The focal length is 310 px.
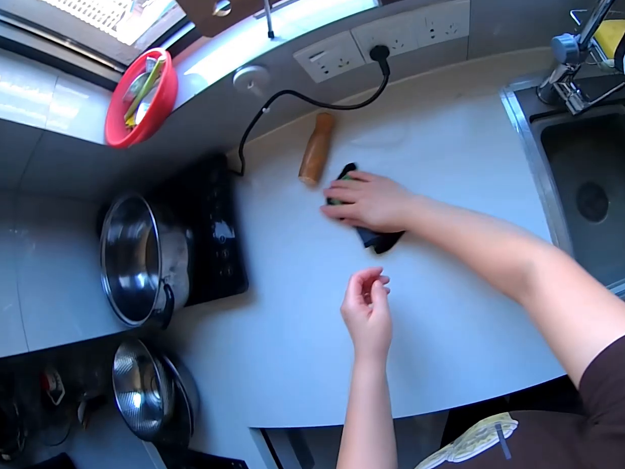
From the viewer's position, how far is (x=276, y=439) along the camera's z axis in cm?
72.3

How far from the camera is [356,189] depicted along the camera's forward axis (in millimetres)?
497

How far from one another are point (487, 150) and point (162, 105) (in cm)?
52.6

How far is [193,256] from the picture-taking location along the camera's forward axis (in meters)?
0.581

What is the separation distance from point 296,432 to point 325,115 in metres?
0.829

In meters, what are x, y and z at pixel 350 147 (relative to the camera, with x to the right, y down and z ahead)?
(0.063, -0.152, 0.530)

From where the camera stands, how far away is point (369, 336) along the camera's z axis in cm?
37.4

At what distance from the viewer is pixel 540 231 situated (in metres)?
0.396

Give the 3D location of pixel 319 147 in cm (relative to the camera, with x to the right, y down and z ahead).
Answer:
(1.0, -15.3, 54.0)

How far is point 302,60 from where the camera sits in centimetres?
40.2

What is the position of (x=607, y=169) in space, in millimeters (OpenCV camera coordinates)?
(653, -165, 456)

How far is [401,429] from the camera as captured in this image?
1976 millimetres

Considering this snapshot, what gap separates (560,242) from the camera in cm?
38.7

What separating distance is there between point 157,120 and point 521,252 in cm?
53.0

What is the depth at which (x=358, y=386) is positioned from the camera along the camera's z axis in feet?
1.213
